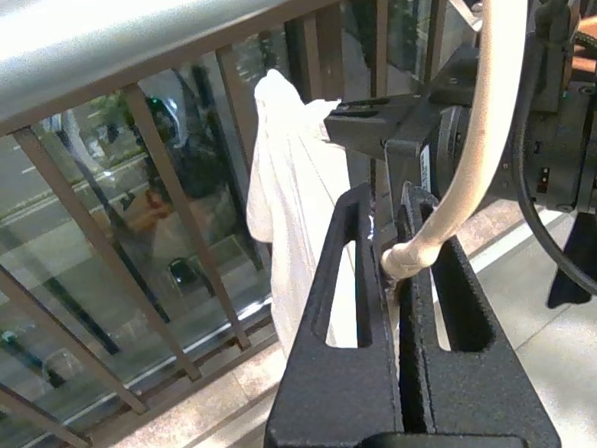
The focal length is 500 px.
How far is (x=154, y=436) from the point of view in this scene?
110.0 cm

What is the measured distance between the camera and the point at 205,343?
3.751 feet

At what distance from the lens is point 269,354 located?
1.166m

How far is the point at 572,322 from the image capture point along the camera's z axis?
1337 millimetres

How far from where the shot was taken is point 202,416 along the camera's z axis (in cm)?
111.1

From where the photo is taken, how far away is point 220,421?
3.629 feet

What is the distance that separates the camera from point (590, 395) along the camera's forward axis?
121.8cm

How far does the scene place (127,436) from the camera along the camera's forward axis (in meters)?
1.104
